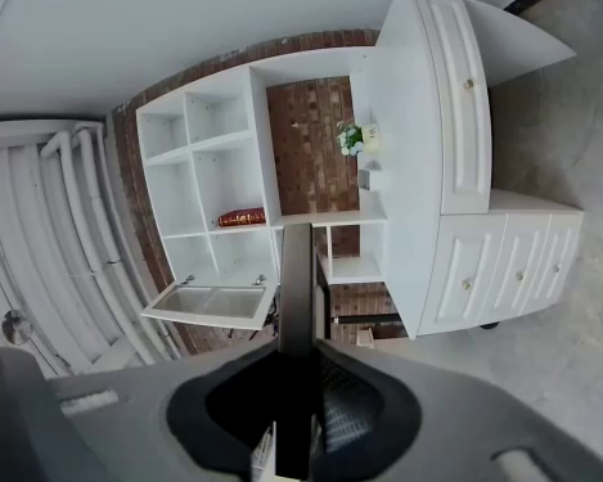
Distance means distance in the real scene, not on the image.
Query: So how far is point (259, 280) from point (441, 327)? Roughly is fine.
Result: About 82 centimetres apart.
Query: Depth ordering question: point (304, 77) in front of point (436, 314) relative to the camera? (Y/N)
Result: N.
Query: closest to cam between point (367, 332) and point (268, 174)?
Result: Going with point (268, 174).
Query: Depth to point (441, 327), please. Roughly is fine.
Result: Point (441, 327) sits about 53 centimetres away.
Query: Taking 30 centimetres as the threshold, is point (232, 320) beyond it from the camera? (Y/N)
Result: Y.
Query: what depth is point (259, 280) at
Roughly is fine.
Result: It's 98 centimetres away.
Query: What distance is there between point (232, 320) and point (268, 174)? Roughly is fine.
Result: Somewhere around 67 centimetres.
